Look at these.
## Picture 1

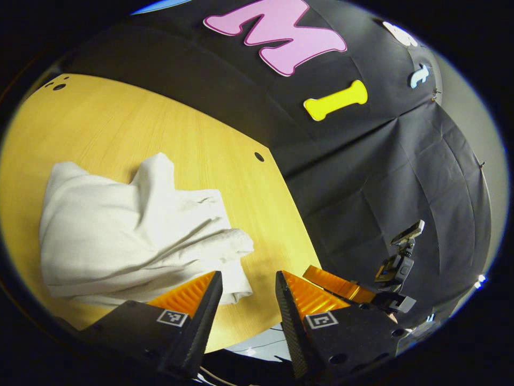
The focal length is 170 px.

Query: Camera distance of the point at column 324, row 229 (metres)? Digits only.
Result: 0.989
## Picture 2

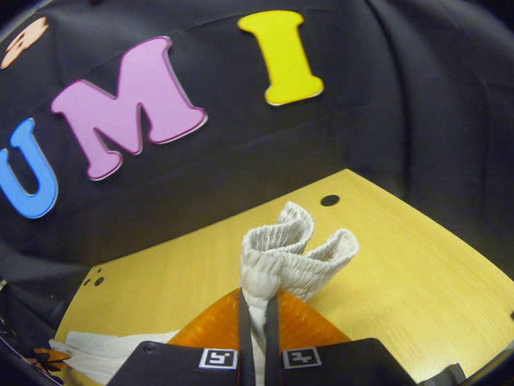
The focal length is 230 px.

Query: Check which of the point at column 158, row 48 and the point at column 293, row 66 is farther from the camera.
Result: point at column 293, row 66
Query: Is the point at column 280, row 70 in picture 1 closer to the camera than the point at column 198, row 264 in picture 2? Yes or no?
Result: Yes
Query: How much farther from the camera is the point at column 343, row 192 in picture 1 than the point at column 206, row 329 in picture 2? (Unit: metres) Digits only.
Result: 0.884
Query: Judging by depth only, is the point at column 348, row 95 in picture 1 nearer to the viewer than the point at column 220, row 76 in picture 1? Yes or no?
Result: No
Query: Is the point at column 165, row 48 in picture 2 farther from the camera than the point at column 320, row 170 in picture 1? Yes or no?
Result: No
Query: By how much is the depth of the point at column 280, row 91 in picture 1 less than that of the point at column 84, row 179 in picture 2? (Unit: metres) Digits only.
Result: 0.108
